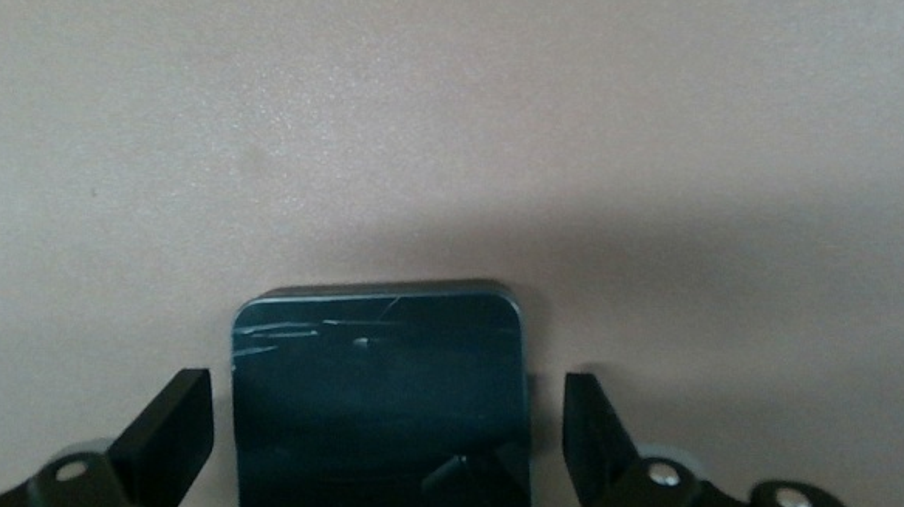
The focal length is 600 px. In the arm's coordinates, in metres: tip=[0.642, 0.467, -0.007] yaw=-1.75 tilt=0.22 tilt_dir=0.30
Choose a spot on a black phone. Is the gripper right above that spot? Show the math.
Black phone: at (380, 374)
Where the gripper would land: (393, 387)
Error right in the picture ≈ -0.001 m
Error up in the picture ≈ 0.007 m
Picture right, in the arm's axes = (cos(yaw), sin(yaw)) = (cos(-1.75), sin(-1.75)) = (-0.178, -0.984)
Picture up, in the arm's axes = (-sin(yaw), cos(yaw)) = (0.984, -0.178)
Move = error right × picture right + error up × picture up = -0.001 × (-0.178, -0.984) + 0.007 × (0.984, -0.178) = (0.007, 0.000) m
Target = tip + move = (0.642, 0.467) + (0.007, 0.000) = (0.649, 0.467) m
Length of the move = √(0.007² + 0.000²) = 0.007 m
Lined up (within 0.02 m)? 0.007 < 0.02, so yes
